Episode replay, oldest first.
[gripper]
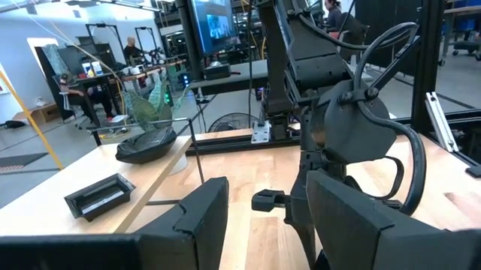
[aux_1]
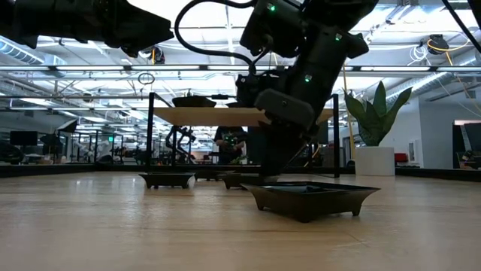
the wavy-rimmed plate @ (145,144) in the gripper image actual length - 9 cm
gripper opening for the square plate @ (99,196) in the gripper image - 3 cm
